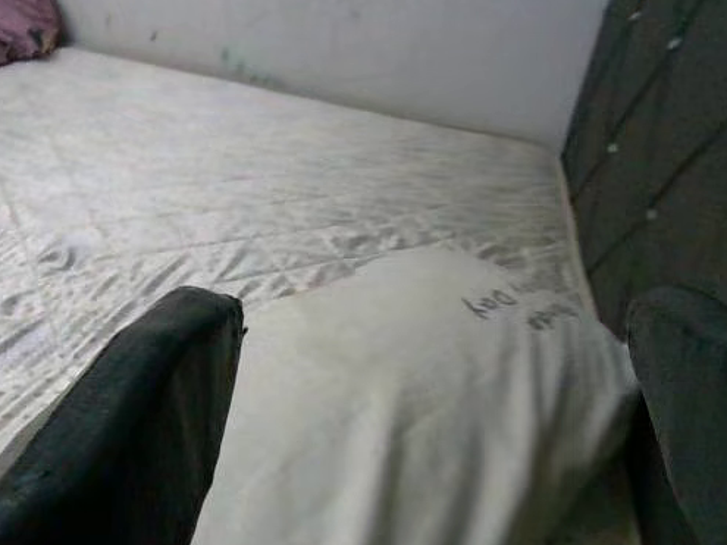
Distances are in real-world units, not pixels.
[request] How far is it from the spot at 598,154 over to the spot at 479,278? Reply in plain English.
[reply] Close to 20.1 inches.
[request] If you measured from the camera, would the spot at 225,375 or the spot at 547,340 be closer? Reply in plain English.
[reply] Going with the spot at 225,375.
[request] From where the camera is, is the spot at 479,278 the more distant one compared to the spot at 598,154? Write 1 for yes and 0 for no.
[reply] 0
[request] So how far is the spot at 447,229 from the spot at 470,218? Reply in plain English.
[reply] Just about 2.6 inches.
[request] Would you say the spot at 470,218 sits under 20 inches away from the camera? Write 1 for yes and 0 for no.
[reply] 0
[request] Estimate how far from the lens the spot at 146,143 is. Reply in plain English.
[reply] That's 42.3 inches.
[request] If I drew a straight line from the spot at 225,375 to the spot at 146,143, how long would it be? Reply in plain English.
[reply] About 42.2 inches.
[request] Can you tell how far the spot at 447,229 is from the camera? Reply in plain English.
[reply] Somewhere near 37.2 inches.
